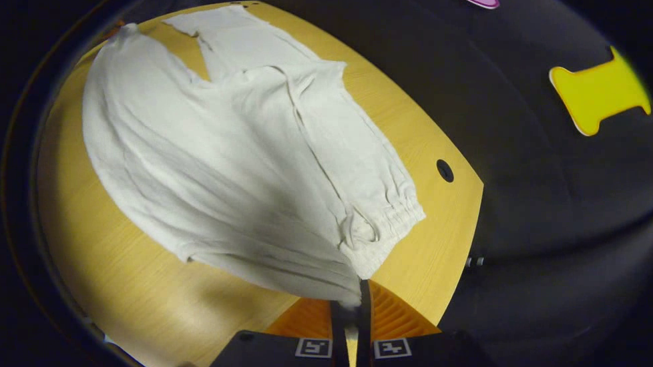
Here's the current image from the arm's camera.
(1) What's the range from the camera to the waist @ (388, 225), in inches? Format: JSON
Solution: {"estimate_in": 10.1}
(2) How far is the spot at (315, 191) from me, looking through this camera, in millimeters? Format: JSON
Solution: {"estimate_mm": 240}
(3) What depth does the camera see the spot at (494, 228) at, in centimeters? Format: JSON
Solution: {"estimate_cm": 46.2}
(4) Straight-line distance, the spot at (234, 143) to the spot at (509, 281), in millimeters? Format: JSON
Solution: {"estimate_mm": 694}
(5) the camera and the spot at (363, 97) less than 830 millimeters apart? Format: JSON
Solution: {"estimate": true}
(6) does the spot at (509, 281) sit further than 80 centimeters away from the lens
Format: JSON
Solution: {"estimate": false}
